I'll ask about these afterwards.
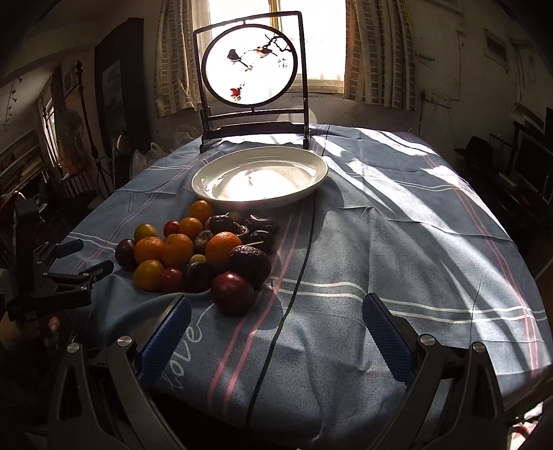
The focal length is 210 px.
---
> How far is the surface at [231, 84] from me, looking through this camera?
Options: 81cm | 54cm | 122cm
54cm
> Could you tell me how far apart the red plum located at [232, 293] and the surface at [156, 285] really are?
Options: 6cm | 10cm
10cm
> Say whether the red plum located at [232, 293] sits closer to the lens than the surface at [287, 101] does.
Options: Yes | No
Yes
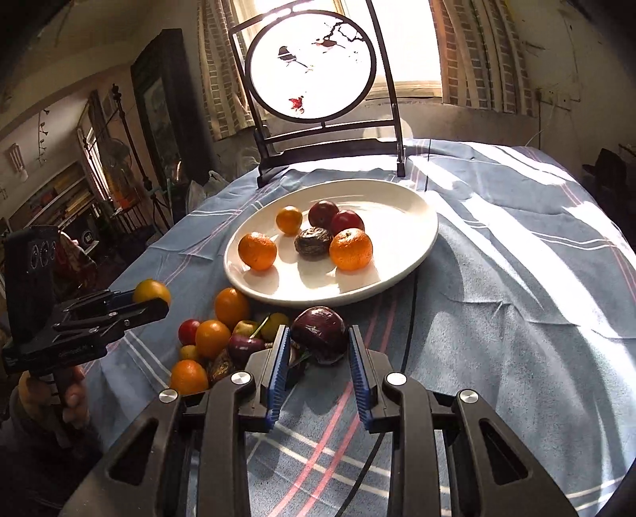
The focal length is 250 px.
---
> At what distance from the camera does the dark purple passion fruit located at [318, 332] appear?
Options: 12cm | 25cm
12cm
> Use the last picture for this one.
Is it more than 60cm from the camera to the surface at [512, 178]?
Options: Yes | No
No
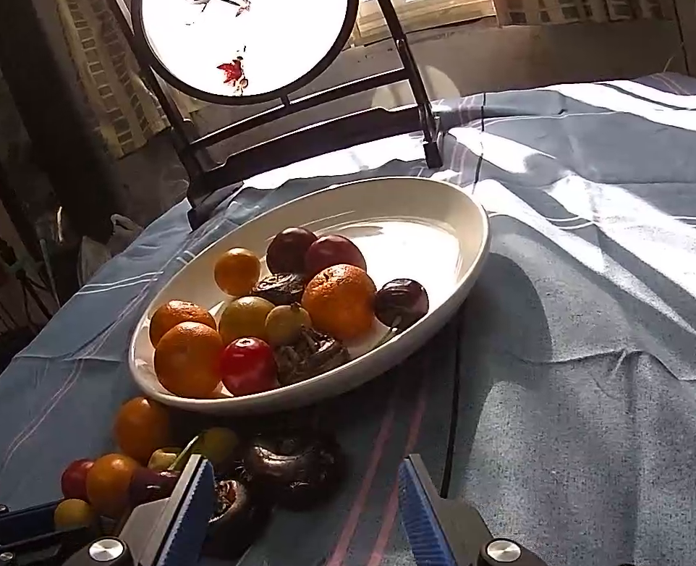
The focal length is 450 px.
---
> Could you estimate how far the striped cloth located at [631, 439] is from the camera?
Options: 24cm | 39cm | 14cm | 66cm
14cm
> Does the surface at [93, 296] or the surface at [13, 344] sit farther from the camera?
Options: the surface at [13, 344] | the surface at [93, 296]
the surface at [13, 344]
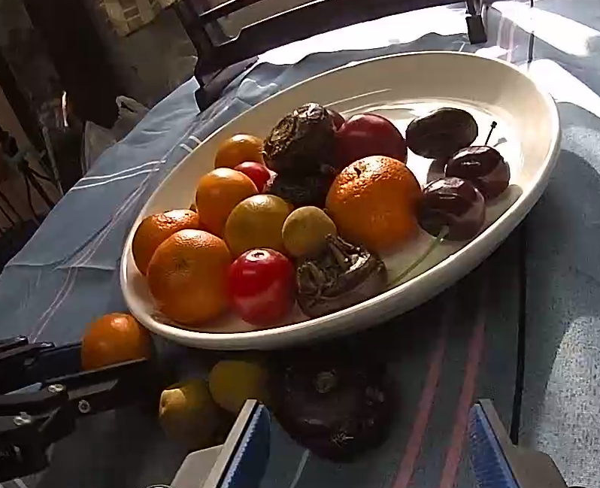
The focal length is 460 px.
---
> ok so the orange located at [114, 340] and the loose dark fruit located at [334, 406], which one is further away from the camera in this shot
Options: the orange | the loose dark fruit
the orange
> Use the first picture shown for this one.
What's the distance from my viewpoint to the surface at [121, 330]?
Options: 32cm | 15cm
15cm
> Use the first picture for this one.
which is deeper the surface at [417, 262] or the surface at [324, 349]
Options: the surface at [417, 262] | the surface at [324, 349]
the surface at [417, 262]
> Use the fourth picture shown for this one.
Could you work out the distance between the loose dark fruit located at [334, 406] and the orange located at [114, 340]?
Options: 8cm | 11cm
11cm
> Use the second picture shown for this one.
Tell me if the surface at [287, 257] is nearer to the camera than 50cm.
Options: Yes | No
Yes
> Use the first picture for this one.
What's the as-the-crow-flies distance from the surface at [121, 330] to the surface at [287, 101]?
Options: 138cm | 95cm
138cm
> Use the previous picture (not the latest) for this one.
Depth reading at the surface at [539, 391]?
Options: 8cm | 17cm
17cm
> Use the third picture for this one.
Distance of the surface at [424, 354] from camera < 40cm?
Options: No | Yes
Yes
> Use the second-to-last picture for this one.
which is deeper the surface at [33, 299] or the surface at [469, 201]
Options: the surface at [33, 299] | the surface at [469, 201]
the surface at [33, 299]
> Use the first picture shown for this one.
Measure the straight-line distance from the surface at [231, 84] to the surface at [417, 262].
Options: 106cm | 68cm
68cm
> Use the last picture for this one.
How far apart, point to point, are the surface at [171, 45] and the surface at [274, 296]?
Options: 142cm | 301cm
142cm
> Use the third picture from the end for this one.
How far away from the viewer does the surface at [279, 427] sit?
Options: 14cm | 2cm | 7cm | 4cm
14cm
